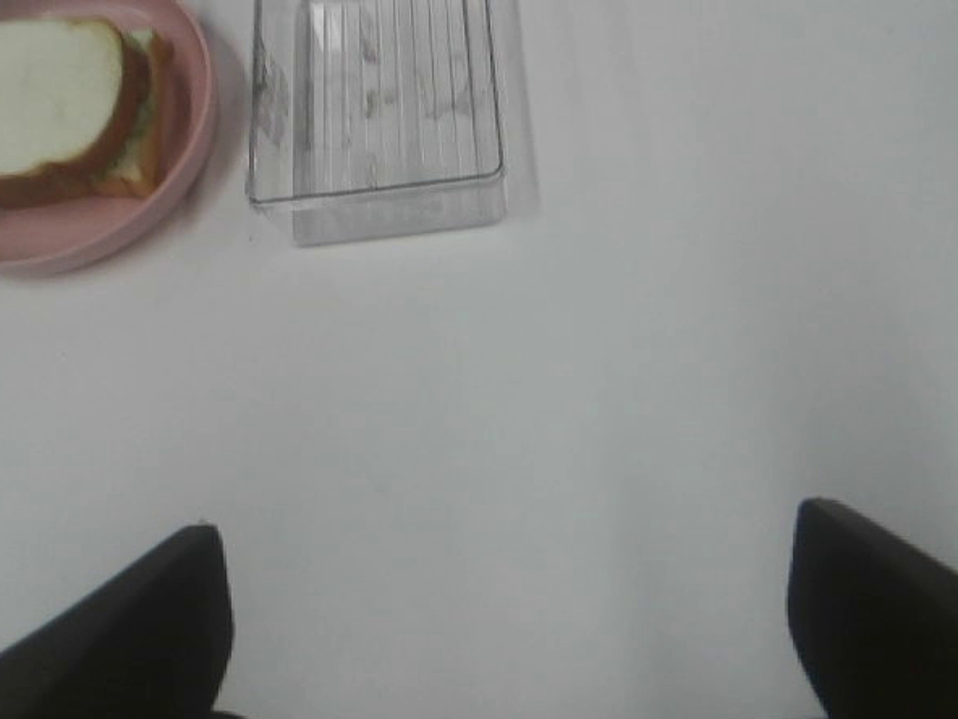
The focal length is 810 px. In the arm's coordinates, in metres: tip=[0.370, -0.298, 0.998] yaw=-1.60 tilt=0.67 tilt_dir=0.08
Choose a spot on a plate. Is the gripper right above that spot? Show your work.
Plate: pixel (65, 235)
Spot straight below the gripper: (529, 599)
Gap right in the image ≈ -0.261 m
Gap up in the image ≈ 0.200 m
Image right, in the arm's axes = (cos(yaw), sin(yaw)) = (cos(-1.60), sin(-1.60)) = (-0.029, -1.000)
Image up, in the arm's axes = (-sin(yaw), cos(yaw)) = (1.000, -0.029)
Move = gap right * image right + gap up * image up = -0.261 * (-0.029, -1.000) + 0.200 * (1.000, -0.029) = (0.208, 0.255) m
New position = tip + move = (0.370, -0.298) + (0.208, 0.255) = (0.578, -0.043) m
Distance to move = sqrt(0.208^2 + 0.255^2) = 0.329 m
Lined up (within 0.02 m)? 0.329 >= 0.02, so no
